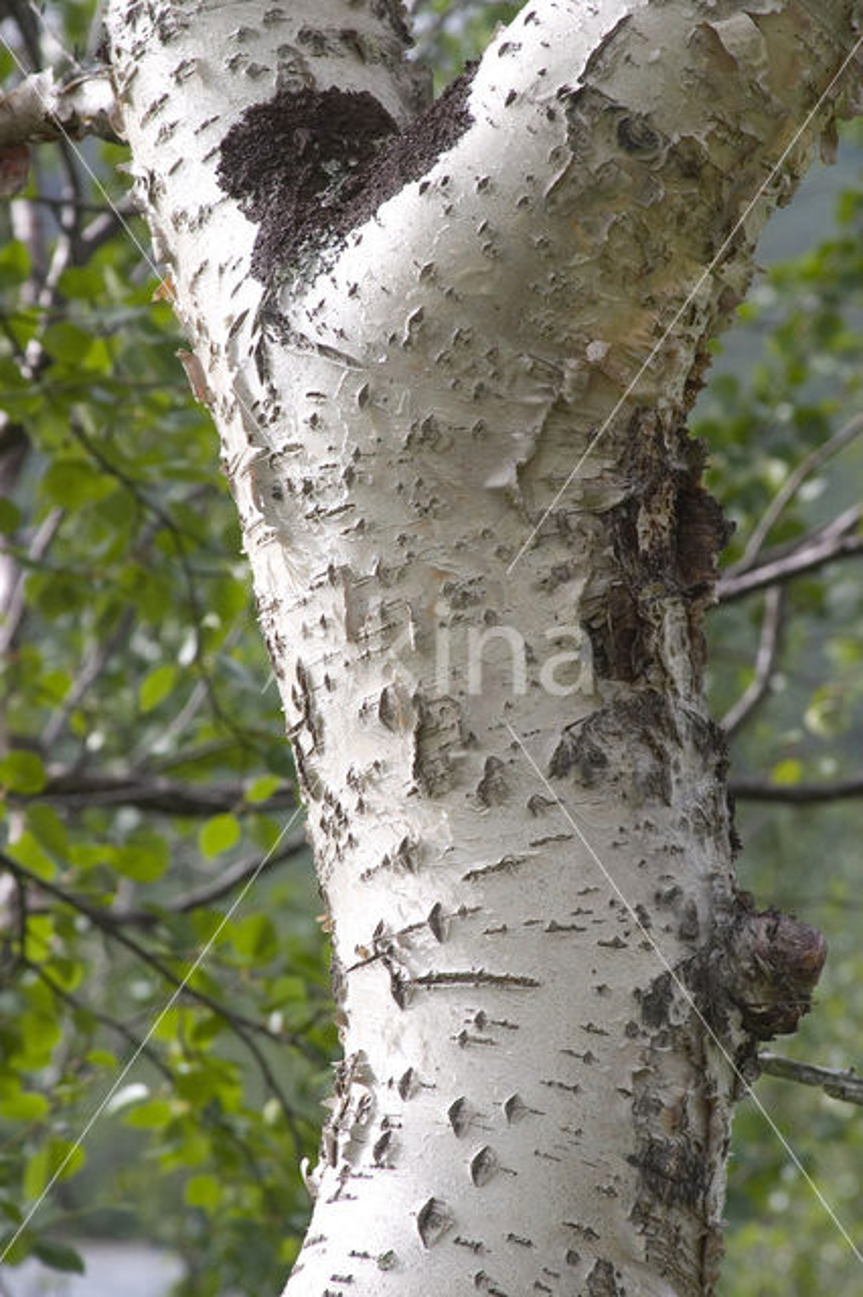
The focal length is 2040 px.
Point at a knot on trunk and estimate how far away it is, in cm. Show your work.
Pixel: (772, 971)
Edges: (768, 1038), (774, 910)
Apparent span = √((774 − 768)² + (1038 − 910)²) = 128 px
Real span ≈ 6.0 cm
Distance = focal length × real span / apparent span = 2040 × 6.0 / 128 = 95.6 cm
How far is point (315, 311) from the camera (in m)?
0.996
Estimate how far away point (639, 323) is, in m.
0.987
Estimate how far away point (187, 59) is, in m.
1.094
